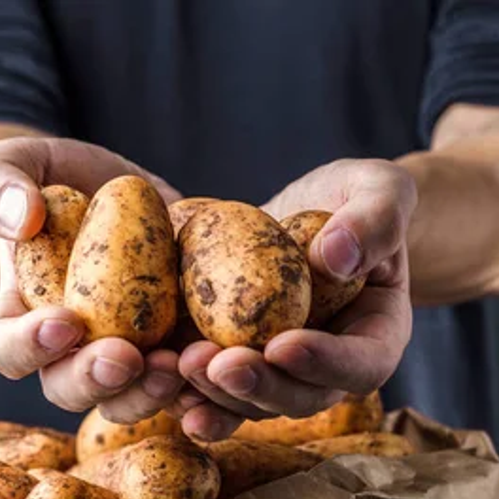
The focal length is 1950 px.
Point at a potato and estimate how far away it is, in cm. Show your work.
Position in the image: (125, 265)
Opposite edges: (125, 176), (125, 339)
Apparent size = 339 - 176 = 163 px
Actual size ~ 8.7 cm
Depth = focal length * actual size / apparent size = 1950 * 8.7 / 163 = 104.1 cm
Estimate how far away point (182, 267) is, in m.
1.082
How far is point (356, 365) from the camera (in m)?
1.025
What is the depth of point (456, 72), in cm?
154.5
